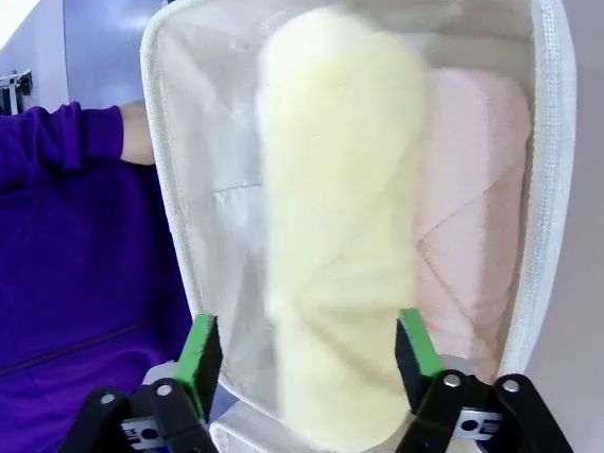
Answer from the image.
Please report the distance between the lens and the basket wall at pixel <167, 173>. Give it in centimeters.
around 24.5 centimeters
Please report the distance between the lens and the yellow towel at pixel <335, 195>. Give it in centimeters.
around 17.9 centimeters
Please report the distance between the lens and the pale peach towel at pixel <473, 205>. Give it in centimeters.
around 18.4 centimeters
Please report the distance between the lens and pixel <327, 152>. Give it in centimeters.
around 17.4 centimeters
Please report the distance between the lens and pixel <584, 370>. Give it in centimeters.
around 22.1 centimeters
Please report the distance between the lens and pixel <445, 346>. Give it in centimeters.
around 21.2 centimeters
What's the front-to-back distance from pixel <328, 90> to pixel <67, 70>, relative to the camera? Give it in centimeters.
around 208.8 centimeters
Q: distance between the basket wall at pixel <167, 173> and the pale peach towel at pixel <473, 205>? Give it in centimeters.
around 19.0 centimeters
